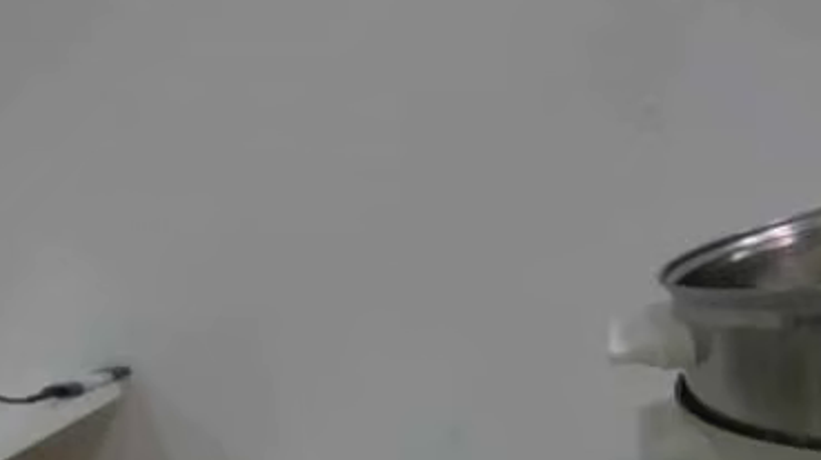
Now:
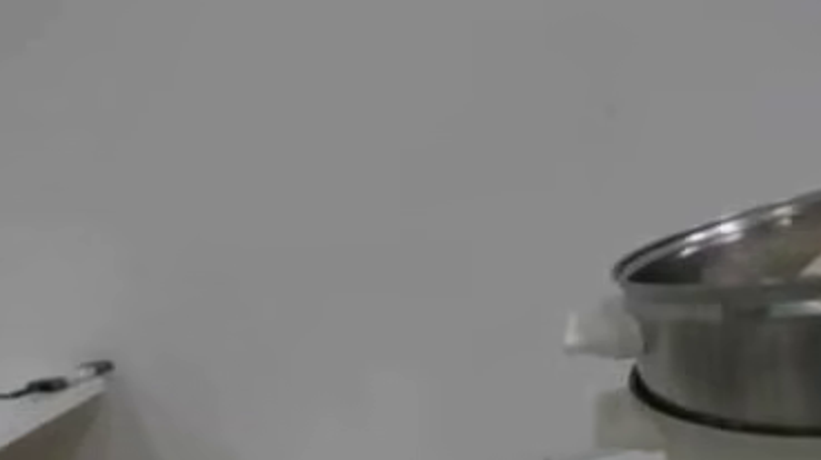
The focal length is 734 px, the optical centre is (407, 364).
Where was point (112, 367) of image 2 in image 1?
[129, 373]
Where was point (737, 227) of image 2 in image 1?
[792, 231]
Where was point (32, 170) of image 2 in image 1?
[51, 170]
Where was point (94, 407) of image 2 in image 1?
[110, 414]
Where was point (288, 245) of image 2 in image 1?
[311, 249]
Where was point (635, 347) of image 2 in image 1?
[686, 356]
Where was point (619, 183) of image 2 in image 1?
[655, 188]
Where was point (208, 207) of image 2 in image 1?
[230, 210]
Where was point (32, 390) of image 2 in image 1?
[47, 394]
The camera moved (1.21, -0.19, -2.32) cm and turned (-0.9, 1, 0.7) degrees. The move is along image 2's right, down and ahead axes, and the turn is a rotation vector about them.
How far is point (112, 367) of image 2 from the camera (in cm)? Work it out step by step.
In image 1: (129, 373)
Lens distortion: small
Corrected for the turn = (129, 373) rotated by (0.9, -1, -0.7) degrees = (114, 365)
Parallax in x = 114 - 112 = 2 px, too small to triangulate
Depth by eye ≈ 75.6 cm
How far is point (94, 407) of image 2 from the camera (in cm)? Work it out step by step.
In image 1: (110, 414)
Lens distortion: small
Corrected for the turn = (110, 414) rotated by (0.9, -1, -0.7) degrees = (96, 406)
Parallax in x = 96 - 94 = 2 px, too small to triangulate
Depth by eye ≈ 77.5 cm
